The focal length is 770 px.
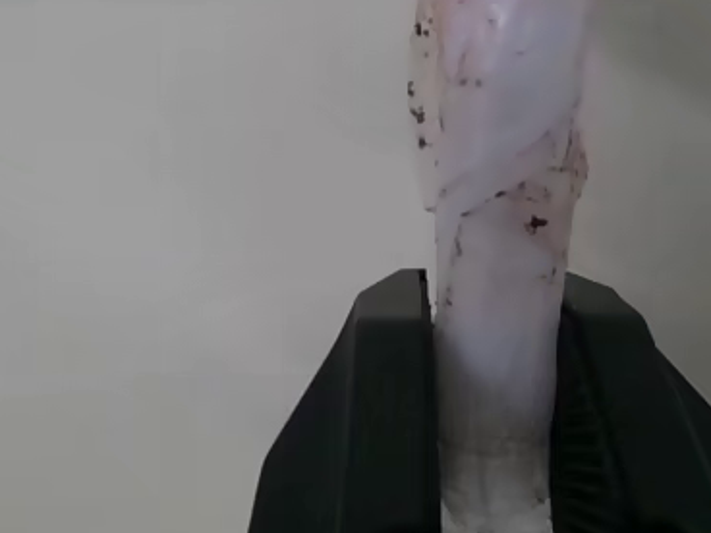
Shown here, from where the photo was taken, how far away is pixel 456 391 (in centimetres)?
7.4

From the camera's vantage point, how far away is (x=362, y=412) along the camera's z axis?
0.218 ft

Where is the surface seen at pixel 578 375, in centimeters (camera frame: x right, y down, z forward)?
(2.1, 1.0, 7.1)

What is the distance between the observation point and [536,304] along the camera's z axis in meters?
0.070

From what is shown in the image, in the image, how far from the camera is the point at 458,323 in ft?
0.235

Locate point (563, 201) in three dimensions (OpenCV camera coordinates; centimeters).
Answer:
(1.9, -0.6, 6.8)

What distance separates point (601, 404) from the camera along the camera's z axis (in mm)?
66

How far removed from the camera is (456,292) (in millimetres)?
71

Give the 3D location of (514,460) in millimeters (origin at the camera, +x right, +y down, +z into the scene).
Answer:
(16, 19, 76)

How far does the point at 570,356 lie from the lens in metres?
0.074

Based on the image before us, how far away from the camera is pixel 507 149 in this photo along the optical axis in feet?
0.214

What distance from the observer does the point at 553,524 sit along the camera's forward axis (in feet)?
0.255

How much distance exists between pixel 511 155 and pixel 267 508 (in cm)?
3.6
